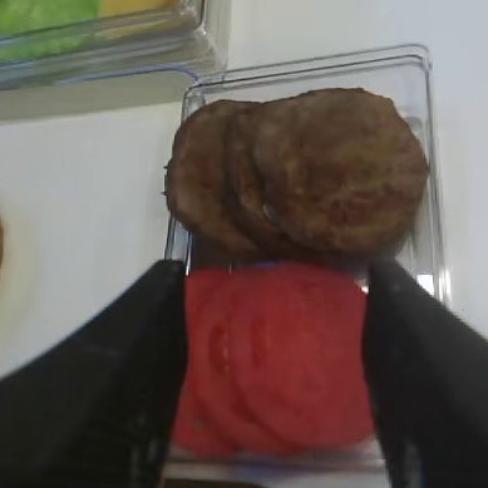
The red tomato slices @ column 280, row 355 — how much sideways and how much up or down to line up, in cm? Right by 0.3 cm, then down by 10.7 cm
